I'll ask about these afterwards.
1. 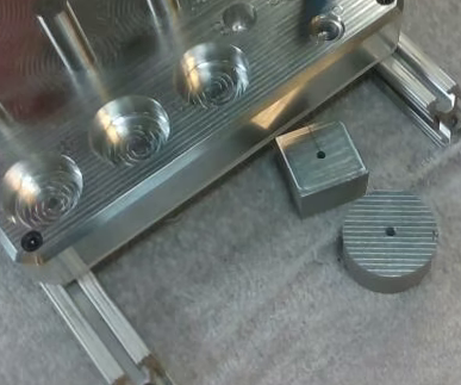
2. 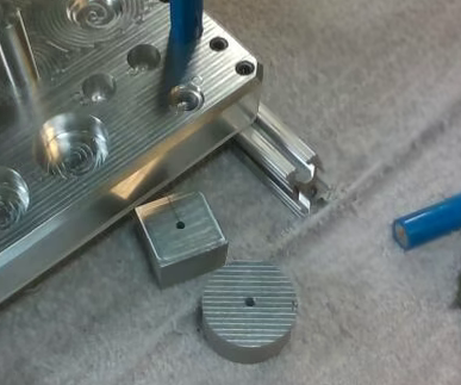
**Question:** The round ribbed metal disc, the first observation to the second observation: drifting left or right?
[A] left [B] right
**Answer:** A

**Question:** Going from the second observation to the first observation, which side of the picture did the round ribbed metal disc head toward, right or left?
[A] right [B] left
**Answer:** A

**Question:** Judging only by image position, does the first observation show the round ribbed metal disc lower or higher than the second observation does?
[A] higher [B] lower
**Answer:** A

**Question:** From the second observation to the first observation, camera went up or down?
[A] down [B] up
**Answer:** A

